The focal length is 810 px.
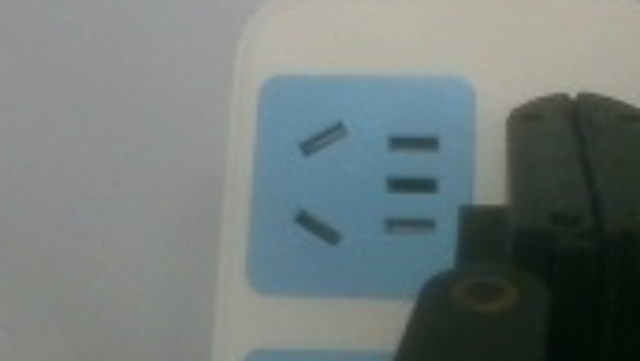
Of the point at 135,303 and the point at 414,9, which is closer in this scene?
the point at 414,9

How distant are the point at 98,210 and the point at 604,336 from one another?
11.6 centimetres

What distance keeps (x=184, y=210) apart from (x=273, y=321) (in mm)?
44

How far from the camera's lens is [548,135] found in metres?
0.095

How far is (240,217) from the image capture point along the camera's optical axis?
134 millimetres

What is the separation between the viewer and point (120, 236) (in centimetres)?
17.0

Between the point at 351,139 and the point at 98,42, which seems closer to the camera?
the point at 351,139

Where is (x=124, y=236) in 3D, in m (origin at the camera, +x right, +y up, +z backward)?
(-0.036, -0.010, -0.169)

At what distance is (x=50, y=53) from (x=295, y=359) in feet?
0.286

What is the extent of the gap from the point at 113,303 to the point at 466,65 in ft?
0.278

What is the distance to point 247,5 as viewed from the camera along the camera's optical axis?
0.168 metres

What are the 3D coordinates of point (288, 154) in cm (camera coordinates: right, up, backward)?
(-0.4, 0.4, -13.3)

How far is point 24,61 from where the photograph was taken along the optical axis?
17.8cm

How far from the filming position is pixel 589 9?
12.4 cm

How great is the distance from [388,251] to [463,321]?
0.186 ft

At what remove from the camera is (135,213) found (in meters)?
0.169

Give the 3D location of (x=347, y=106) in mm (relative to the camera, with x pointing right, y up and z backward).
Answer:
(5, 12, -131)

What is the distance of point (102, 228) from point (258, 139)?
5.1 cm

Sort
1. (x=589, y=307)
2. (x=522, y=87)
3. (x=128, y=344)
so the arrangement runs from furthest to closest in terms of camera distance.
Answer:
(x=128, y=344) > (x=522, y=87) > (x=589, y=307)

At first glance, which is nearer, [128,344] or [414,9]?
[414,9]

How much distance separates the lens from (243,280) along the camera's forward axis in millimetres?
132

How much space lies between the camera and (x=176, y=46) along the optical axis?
171mm

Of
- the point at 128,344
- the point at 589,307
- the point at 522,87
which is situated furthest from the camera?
the point at 128,344
